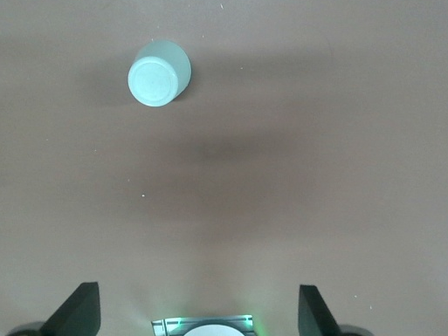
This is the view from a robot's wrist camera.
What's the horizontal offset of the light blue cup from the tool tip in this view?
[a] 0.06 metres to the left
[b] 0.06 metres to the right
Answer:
[a]
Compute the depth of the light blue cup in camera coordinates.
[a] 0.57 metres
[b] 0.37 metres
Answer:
[b]
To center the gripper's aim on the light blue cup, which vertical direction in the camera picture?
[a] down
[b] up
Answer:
[b]
